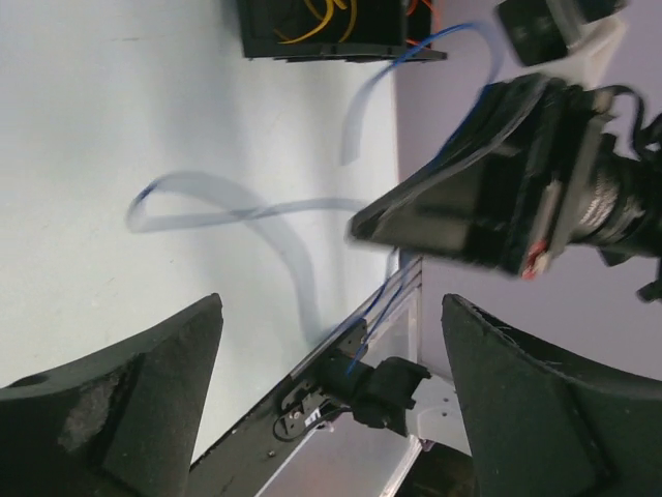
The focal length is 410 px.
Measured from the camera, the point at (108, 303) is 0.31 m away.
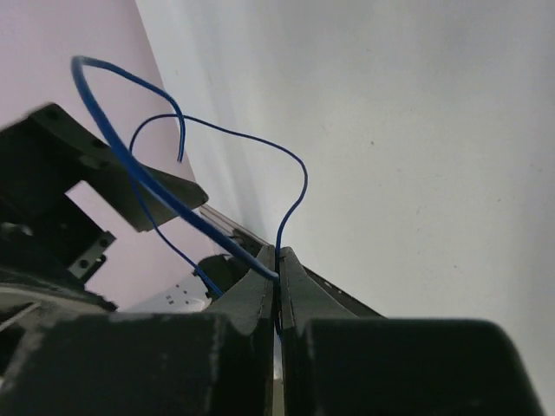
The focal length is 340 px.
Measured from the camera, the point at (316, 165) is 0.44 m away.
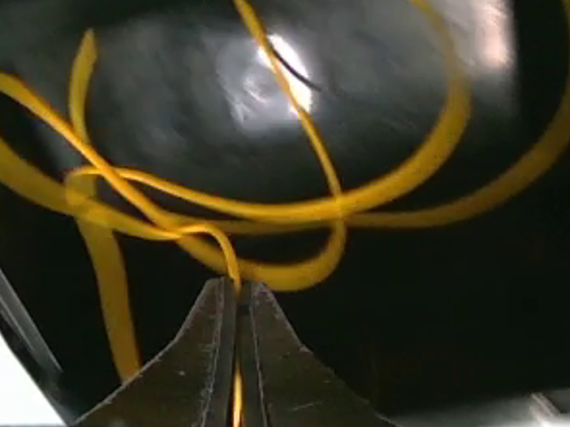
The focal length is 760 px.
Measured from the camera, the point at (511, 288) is 0.19 m away.
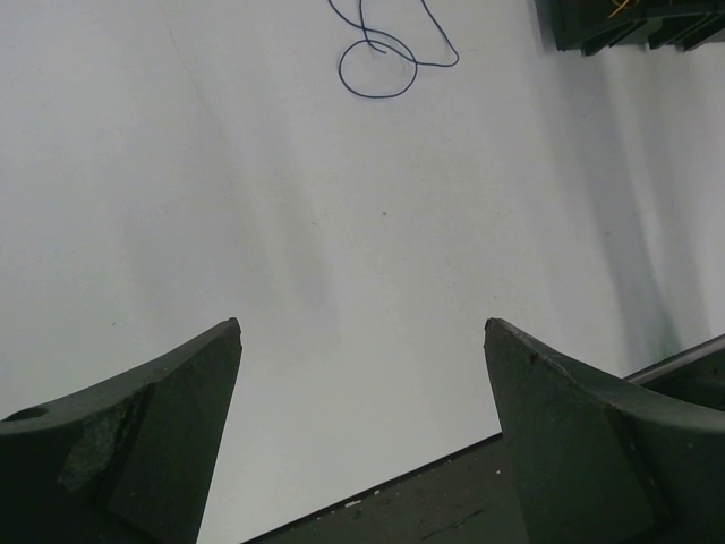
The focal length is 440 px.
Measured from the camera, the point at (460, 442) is 0.44 m away.
